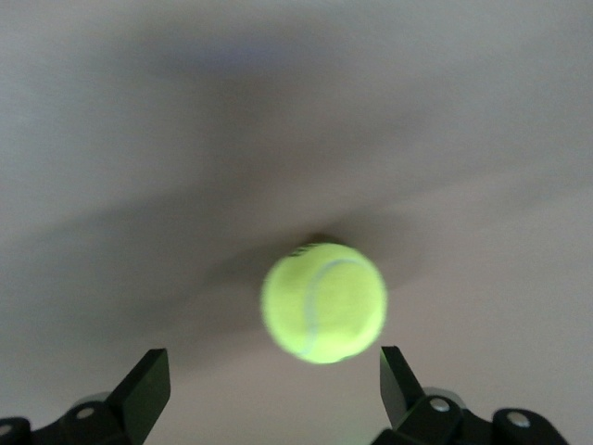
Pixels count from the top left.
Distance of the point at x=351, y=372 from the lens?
293 millimeters.

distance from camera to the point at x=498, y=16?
164 millimeters.

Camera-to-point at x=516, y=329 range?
277 millimeters.

